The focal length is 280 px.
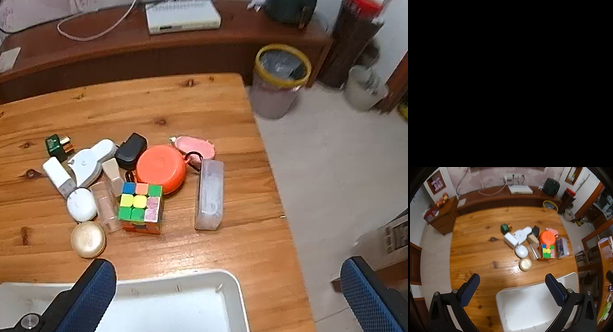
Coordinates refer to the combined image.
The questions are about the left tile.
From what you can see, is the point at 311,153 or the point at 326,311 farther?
the point at 311,153

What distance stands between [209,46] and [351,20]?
2.352 ft

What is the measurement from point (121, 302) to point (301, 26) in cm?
133.5

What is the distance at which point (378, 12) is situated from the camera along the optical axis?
99.6cm

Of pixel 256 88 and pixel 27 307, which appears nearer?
pixel 27 307

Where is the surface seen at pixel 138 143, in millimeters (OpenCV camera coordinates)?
(-104, -35, 429)

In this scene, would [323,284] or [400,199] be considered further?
[400,199]

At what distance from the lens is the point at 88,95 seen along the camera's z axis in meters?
0.51

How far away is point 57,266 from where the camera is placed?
34.3cm

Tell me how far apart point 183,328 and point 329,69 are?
4.913 ft

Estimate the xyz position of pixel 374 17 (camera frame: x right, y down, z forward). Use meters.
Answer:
(0.815, -0.754, 1.027)

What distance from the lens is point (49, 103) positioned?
0.49 meters

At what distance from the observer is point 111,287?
0.341 feet

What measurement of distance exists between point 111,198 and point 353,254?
1035 millimetres

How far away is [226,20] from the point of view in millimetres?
1168

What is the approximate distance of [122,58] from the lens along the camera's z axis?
108.5 centimetres

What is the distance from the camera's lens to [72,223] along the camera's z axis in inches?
14.89

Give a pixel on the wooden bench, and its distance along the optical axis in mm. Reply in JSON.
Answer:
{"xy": [216, 106], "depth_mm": 510}
